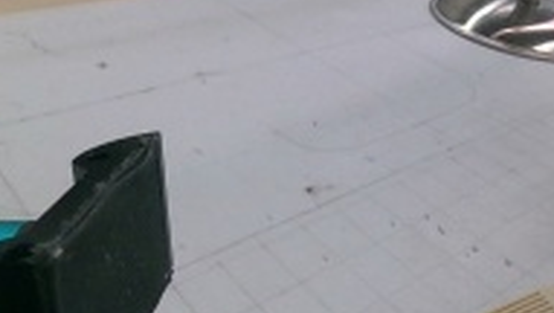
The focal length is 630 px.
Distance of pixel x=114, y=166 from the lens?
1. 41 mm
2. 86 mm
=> 2
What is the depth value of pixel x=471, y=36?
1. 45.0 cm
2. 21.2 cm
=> 1
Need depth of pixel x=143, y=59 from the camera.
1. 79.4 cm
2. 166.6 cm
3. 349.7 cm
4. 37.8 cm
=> 4
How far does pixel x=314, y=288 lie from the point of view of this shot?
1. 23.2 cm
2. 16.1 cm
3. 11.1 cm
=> 1
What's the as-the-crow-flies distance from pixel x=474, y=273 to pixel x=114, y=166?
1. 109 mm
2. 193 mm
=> 2
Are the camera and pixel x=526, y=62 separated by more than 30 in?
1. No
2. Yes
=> 1
